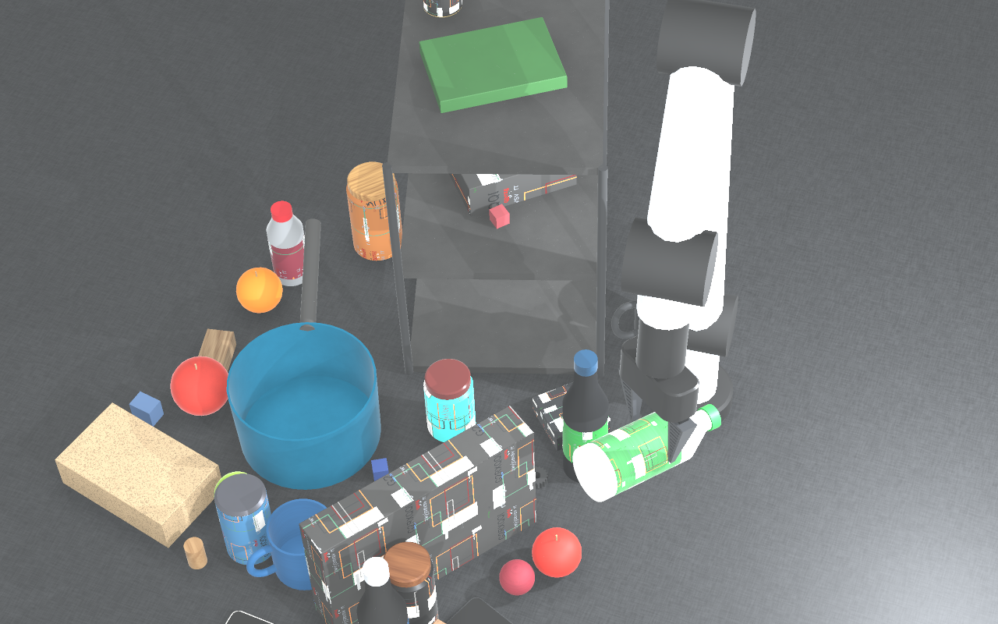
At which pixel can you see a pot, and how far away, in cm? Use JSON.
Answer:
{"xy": [306, 395], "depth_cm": 270.7}

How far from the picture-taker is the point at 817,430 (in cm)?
264.7

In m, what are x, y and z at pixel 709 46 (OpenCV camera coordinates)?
(0.219, -0.275, 2.014)

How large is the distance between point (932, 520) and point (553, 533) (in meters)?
0.502

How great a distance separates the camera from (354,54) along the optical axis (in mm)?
3156

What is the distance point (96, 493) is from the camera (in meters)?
2.580

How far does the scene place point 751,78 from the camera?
3.092 m

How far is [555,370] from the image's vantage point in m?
2.717

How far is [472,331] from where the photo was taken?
2.759 metres

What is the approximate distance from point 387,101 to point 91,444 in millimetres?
795

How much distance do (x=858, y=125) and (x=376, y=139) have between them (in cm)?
75.1

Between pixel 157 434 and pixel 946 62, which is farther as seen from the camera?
pixel 946 62

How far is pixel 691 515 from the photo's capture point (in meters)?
2.565

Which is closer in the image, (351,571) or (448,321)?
(351,571)

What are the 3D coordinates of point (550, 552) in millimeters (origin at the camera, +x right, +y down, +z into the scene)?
(65, 306, 2470)

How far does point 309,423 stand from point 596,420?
42.4 cm

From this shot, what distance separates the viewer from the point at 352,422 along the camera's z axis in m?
2.538
